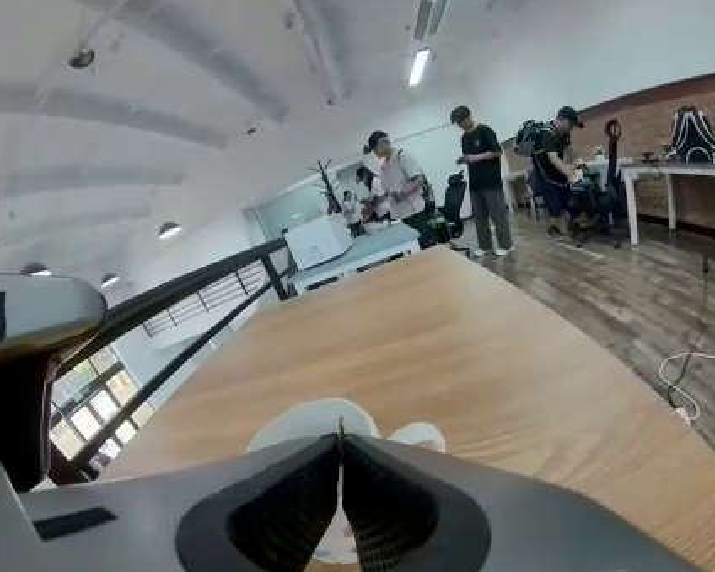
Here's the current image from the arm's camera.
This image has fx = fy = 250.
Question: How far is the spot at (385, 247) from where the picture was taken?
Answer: The camera is 1456 mm from the spot at (385, 247).

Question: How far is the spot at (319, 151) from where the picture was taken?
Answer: The camera is 5180 mm from the spot at (319, 151).

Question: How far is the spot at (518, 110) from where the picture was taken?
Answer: The camera is 3490 mm from the spot at (518, 110).

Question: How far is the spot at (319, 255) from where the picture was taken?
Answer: The camera is 1519 mm from the spot at (319, 255).

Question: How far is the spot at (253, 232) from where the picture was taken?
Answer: The camera is 5879 mm from the spot at (253, 232).

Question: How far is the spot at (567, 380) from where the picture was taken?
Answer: The camera is 219 mm from the spot at (567, 380).

